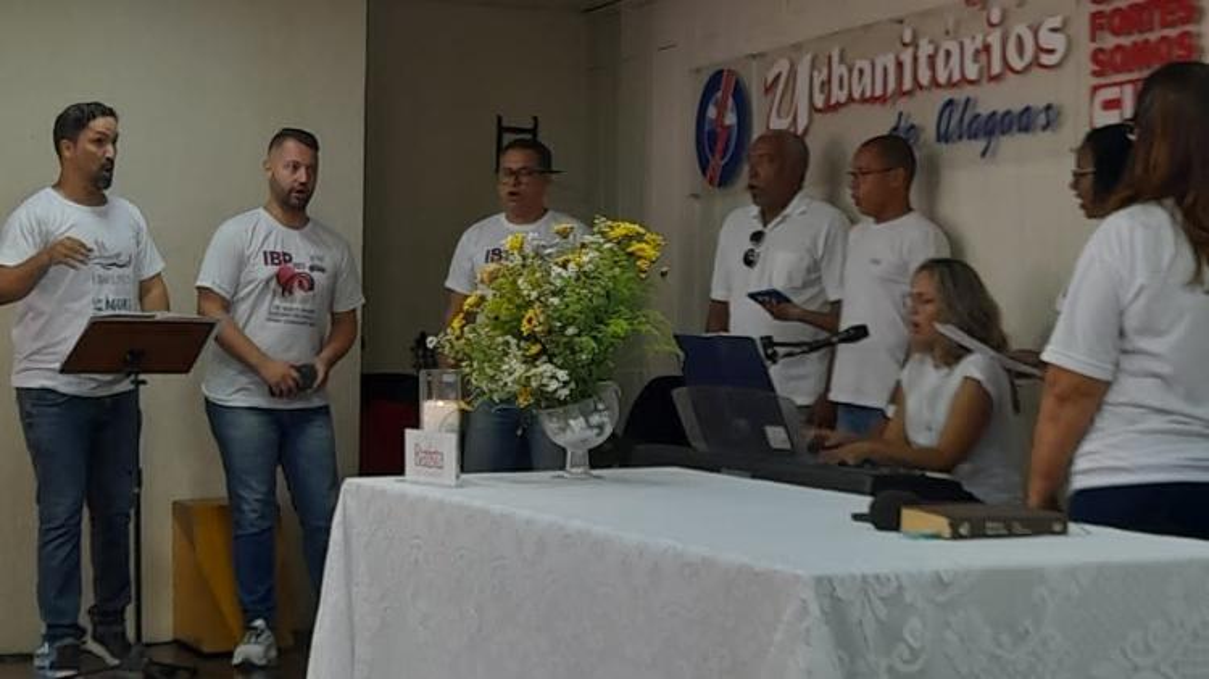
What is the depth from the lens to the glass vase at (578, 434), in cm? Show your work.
Opposite edges: (540, 426), (620, 391)
Actual size parallel to the image plane ≈ 16.4 cm
Apparent size = √((620 - 540)² + (426 - 391)²) = 87 px
Focal length ≈ 1840 px
Distance = focal length · actual size / apparent size = 1840 · 16.4 / 87 = 346.9 cm
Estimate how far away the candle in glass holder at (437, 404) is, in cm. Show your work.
Opposite edges: (439, 368), (440, 432)
Actual size parallel to the image plane ≈ 11.8 cm
Apparent size = √((440 - 439)² + (432 - 368)²) = 64 px
Distance = focal length · actual size / apparent size = 1840 · 11.8 / 64 = 339.2 cm
